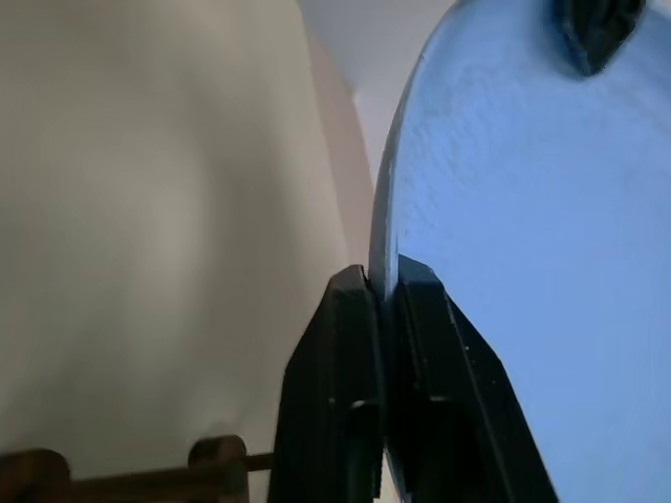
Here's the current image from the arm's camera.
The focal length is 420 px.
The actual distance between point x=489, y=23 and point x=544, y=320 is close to 9.1 centimetres.
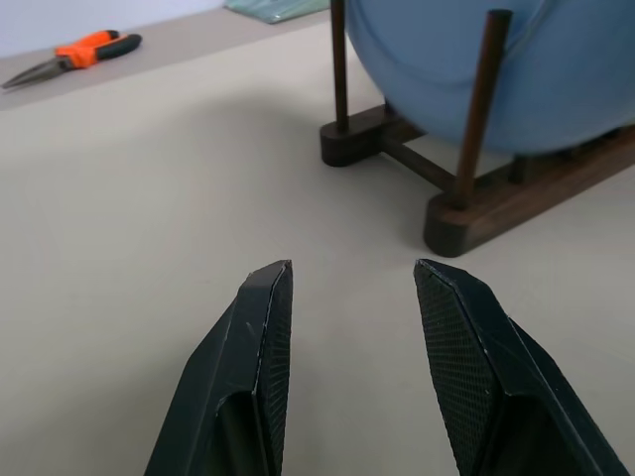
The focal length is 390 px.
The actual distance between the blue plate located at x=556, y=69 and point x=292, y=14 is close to 46.4 centimetres.
